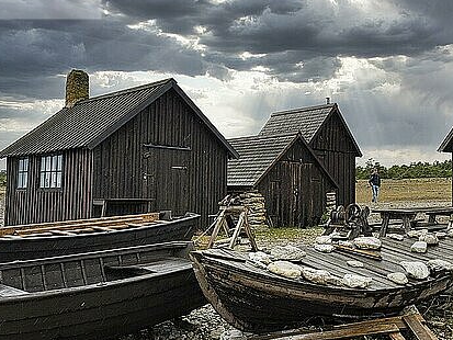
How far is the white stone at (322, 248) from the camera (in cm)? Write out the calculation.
Edge pixels: (314, 248), (334, 248)
True size: about 31.4 cm
Apparent size = 334 - 314 = 20 px
Focal length: about 600 px
Depth = focal length * true size / apparent size = 600 * 31.4 / 20 = 942.0 cm
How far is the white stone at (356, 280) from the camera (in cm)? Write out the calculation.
Edge pixels: (341, 279), (371, 283)
True size: about 35.6 cm
Apparent size = sqrt((371 - 341)^2 + (283 - 279)^2) = 30 px
Depth = focal length * true size / apparent size = 600 * 35.6 / 30 = 712.0 cm
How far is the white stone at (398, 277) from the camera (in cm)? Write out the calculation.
Edge pixels: (386, 276), (408, 280)
True size: about 28.5 cm
Apparent size = sqrt((408 - 386)^2 + (280 - 276)^2) = 22 px
Depth = focal length * true size / apparent size = 600 * 28.5 / 22 = 777.3 cm
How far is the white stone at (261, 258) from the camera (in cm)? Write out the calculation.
Edge pixels: (248, 253), (271, 262)
True size: about 31.2 cm
Apparent size = sqrt((271 - 248)^2 + (262 - 253)^2) = 25 px
Depth = focal length * true size / apparent size = 600 * 31.2 / 25 = 748.8 cm
